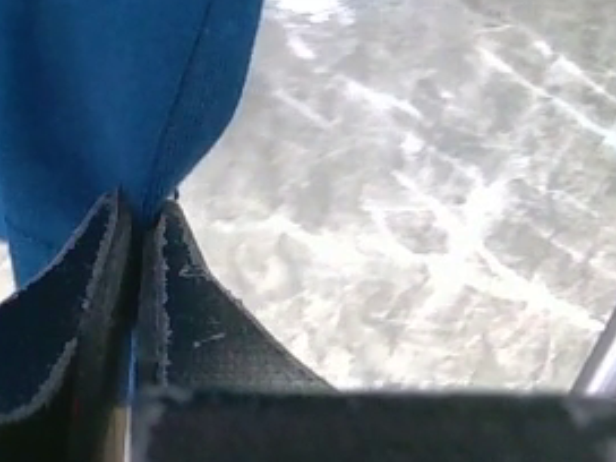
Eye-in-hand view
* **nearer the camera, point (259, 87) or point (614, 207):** point (259, 87)
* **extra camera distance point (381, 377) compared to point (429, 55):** 2.4 inches
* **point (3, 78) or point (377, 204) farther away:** point (377, 204)
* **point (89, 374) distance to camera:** 3.1 inches
